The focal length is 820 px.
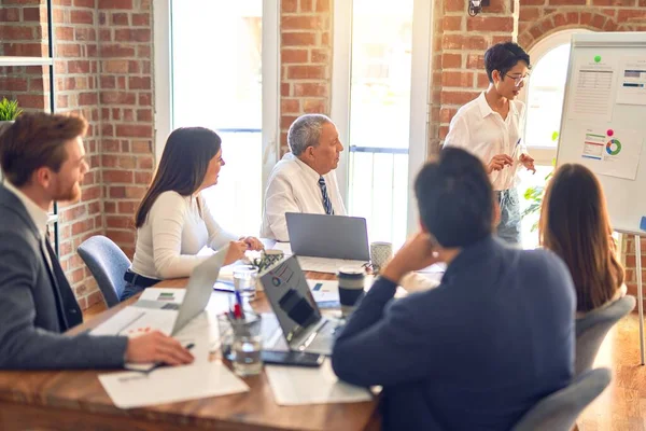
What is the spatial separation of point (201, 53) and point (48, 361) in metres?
2.82

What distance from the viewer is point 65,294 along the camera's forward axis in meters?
2.26

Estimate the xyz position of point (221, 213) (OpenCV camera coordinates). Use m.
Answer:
(-0.57, -0.01, 4.61)

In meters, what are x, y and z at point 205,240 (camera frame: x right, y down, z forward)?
(-0.43, 0.09, 3.01)

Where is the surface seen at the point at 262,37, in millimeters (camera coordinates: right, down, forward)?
(-317, -928, 4254)

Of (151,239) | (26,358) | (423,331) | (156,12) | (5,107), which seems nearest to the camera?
(423,331)

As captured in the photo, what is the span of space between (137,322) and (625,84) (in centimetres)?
255

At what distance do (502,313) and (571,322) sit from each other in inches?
10.3

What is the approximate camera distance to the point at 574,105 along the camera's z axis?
3.83 m

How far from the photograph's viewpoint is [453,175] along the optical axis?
5.30ft

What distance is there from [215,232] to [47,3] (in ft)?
5.22

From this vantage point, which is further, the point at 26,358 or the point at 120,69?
the point at 120,69

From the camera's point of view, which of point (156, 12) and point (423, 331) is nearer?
point (423, 331)

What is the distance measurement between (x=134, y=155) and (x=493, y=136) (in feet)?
6.37

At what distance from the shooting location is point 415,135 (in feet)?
13.6

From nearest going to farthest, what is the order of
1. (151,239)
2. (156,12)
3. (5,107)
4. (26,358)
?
(26,358) < (151,239) < (5,107) < (156,12)

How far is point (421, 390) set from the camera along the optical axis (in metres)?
1.68

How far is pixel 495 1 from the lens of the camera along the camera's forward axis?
3.84 m

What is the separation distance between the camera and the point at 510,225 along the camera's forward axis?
3.91 metres

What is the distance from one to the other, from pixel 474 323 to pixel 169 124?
314 centimetres

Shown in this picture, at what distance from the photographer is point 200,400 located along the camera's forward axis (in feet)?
5.63

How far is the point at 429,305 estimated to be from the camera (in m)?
1.56
